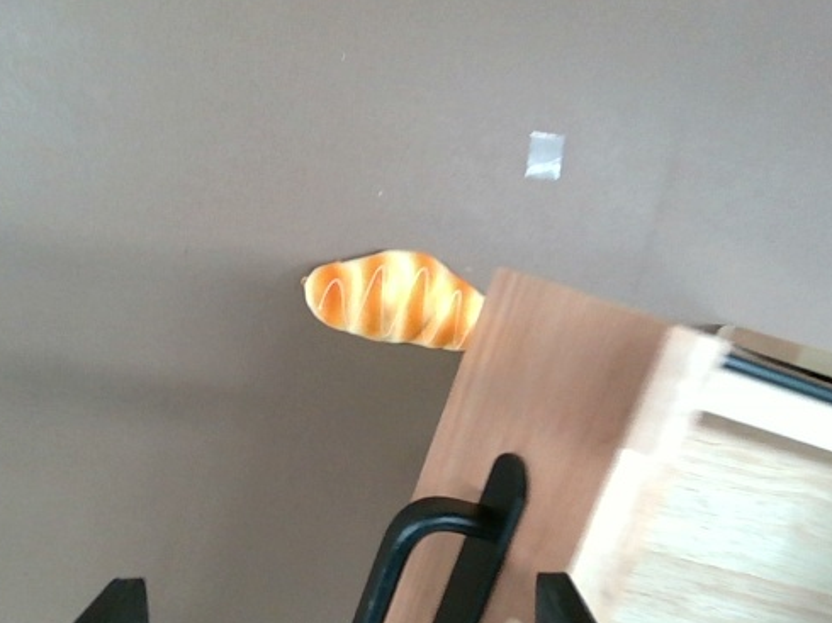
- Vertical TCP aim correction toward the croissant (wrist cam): up
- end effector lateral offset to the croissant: 1.9 cm to the right
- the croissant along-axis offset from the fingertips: 27.1 cm
